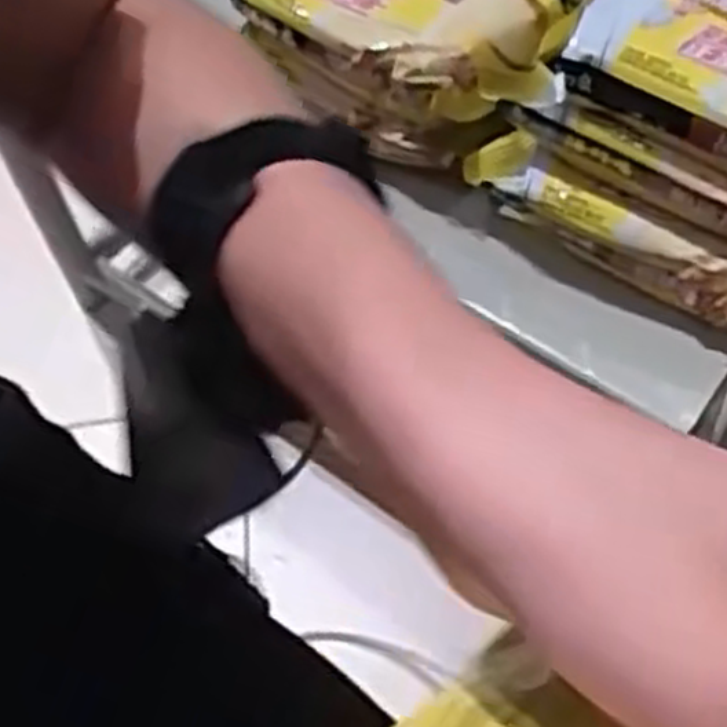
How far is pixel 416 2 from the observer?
0.51 metres

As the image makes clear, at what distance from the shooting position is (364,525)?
77.4 centimetres

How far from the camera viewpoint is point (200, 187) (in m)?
0.26

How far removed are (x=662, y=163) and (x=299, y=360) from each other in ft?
0.84

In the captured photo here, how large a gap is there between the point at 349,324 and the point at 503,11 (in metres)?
0.34

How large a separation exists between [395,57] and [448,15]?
39 millimetres

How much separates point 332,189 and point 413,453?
0.08 m

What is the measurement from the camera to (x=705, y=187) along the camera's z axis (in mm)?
434

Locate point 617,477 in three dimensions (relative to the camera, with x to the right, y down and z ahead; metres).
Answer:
(0.040, 0.018, 0.174)

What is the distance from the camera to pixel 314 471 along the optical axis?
2.579 feet

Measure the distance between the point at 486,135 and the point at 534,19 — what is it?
0.06 metres

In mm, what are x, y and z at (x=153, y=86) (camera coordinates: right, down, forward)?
(-57, -75, 299)

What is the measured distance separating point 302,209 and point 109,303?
66.3cm

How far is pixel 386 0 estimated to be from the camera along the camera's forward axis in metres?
0.51

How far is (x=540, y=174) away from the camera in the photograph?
487 millimetres

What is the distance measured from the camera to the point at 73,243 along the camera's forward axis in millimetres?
847

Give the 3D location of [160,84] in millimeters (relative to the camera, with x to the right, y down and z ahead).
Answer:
(-55, -76, 299)

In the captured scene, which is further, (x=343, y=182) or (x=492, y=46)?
(x=492, y=46)

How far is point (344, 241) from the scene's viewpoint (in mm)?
231
